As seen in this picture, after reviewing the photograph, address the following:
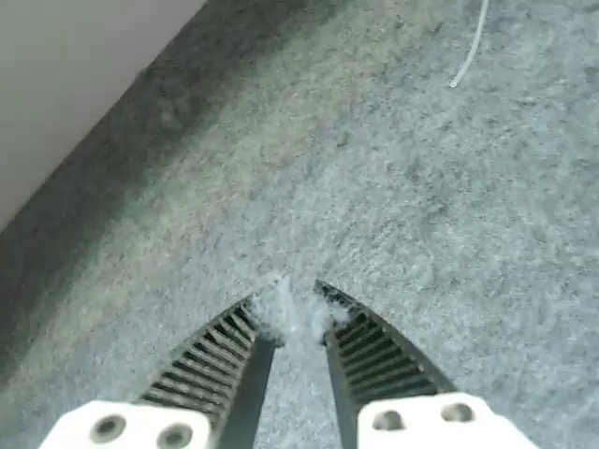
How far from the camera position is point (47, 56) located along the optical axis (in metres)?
0.37

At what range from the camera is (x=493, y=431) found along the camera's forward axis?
6.9 cm

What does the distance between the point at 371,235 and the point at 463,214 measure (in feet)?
0.18

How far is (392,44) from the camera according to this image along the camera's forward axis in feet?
0.94

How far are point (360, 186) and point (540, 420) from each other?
0.514 feet

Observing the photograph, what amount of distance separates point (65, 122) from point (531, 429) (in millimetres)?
456

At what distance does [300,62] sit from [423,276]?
0.19 m

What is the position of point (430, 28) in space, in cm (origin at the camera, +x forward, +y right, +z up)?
(27.6, 8.5, 12.8)

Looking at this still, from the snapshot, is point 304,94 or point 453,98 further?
point 304,94

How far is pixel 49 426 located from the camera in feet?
1.19

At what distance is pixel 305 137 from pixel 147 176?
16.0cm

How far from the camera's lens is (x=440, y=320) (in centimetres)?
23.0

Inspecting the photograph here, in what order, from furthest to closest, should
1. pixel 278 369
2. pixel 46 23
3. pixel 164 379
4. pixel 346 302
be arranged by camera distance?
pixel 46 23 → pixel 278 369 → pixel 346 302 → pixel 164 379

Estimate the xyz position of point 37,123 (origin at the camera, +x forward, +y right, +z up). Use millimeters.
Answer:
(411, -253, 99)

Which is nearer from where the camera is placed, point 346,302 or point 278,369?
point 346,302

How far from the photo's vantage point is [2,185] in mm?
438

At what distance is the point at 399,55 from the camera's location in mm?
282

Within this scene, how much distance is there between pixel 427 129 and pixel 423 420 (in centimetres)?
21.6

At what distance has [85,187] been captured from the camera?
1.376 ft

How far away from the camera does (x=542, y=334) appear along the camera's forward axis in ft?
0.68

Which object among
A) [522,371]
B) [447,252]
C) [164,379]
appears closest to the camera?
[164,379]

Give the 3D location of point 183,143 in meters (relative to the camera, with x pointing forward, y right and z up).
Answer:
(0.366, -0.100, 0.071)

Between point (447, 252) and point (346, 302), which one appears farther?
point (447, 252)
